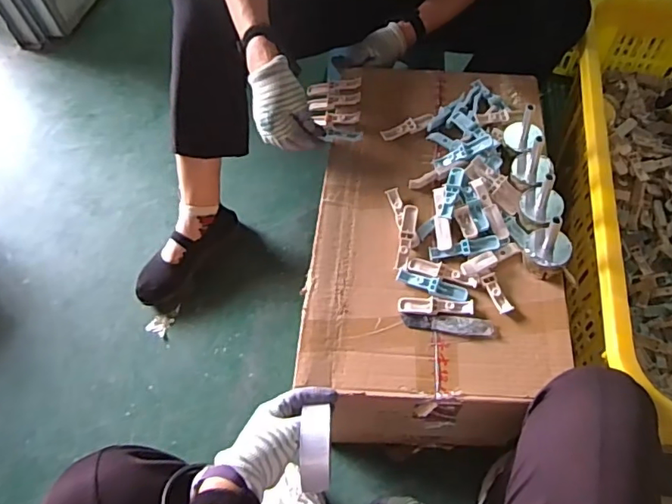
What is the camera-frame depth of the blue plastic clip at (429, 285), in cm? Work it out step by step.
Edges: (396, 276), (470, 298)
Actual size across the line of sight ≈ 10.5 cm
Apparent size = sqrt((470 - 396)^2 + (298 - 276)^2) = 77 px
Focal length ≈ 520 px
Depth = focal length * actual size / apparent size = 520 * 10.5 / 77 = 70.9 cm
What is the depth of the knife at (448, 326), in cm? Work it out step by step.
Edges: (403, 322), (495, 330)
Actual size across the line of sight ≈ 12.1 cm
Apparent size = sqrt((495 - 403)^2 + (330 - 322)^2) = 92 px
Depth = focal length * actual size / apparent size = 520 * 12.1 / 92 = 68.4 cm
